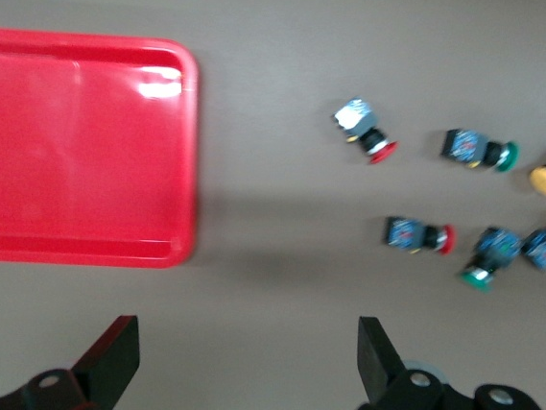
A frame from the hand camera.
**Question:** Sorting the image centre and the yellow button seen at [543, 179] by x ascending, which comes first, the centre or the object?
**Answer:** The centre

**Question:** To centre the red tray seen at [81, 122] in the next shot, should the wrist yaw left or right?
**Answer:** Left

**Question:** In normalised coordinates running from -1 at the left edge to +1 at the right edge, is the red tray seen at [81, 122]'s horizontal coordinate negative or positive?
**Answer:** Negative

